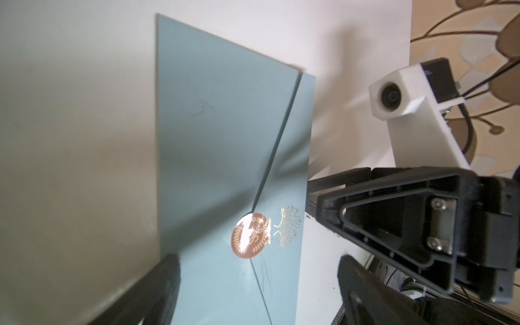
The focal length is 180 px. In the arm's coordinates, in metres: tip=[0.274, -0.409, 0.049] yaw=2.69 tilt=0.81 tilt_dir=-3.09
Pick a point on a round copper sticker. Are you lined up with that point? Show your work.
Round copper sticker: at (251, 236)
Where the gripper would land if lowered straight down: (230, 243)
Error right in the picture ≈ 0.016 m
Error up in the picture ≈ 0.000 m
Picture right, in the arm's axes = (cos(yaw), sin(yaw)) = (cos(2.69), sin(2.69)) = (-0.900, 0.436)
Picture up, in the arm's axes = (-sin(yaw), cos(yaw)) = (-0.436, -0.900)
Move = error right × picture right + error up × picture up = 0.016 × (-0.900, 0.436) + 0.000 × (-0.436, -0.900) = (-0.014, 0.007) m
New position = tip + move = (0.274, -0.409) + (-0.014, 0.007) = (0.260, -0.402) m
Length of the move = √((-0.014)² + 0.007²) = 0.016 m
Lined up (within 0.02 m)? 0.016 < 0.02, so yes
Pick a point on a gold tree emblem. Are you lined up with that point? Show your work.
Gold tree emblem: at (289, 226)
Where the gripper would land if lowered straight down: (230, 243)
Error right in the picture ≈ 0.055 m
Error up in the picture ≈ -0.006 m (measured in the arm's xy plane; from this camera angle, the point appears above the landing spot)
Picture right, in the arm's axes = (cos(yaw), sin(yaw)) = (cos(2.69), sin(2.69)) = (-0.900, 0.436)
Picture up, in the arm's axes = (-sin(yaw), cos(yaw)) = (-0.436, -0.900)
Move = error right × picture right + error up × picture up = 0.055 × (-0.900, 0.436) + (-0.006) × (-0.436, -0.900) = (-0.047, 0.029) m
New position = tip + move = (0.274, -0.409) + (-0.047, 0.029) = (0.227, -0.380) m
Length of the move = √((-0.047)² + 0.029²) = 0.055 m
Lined up (within 0.02 m)? 0.055 ≥ 0.02, so no
